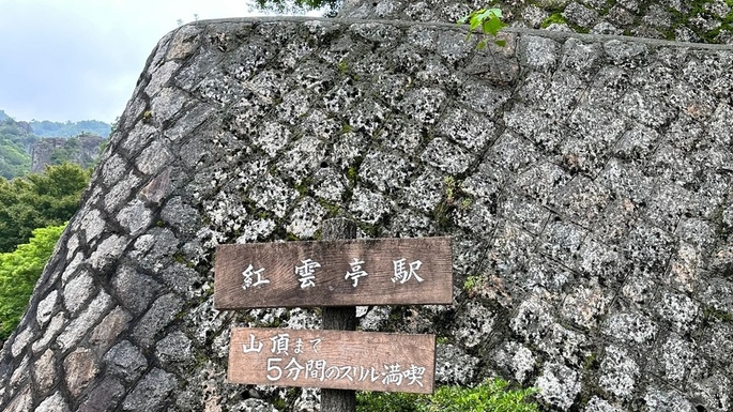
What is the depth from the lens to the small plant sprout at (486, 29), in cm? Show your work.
Edge pixels: (460, 23), (506, 23)
Actual size across the view: about 25.1 cm
Apparent size = 506 - 460 = 46 px
Focal length: about 720 px
Distance from the camera = focal length * actual size / apparent size = 720 * 25.1 / 46 = 392.9 cm
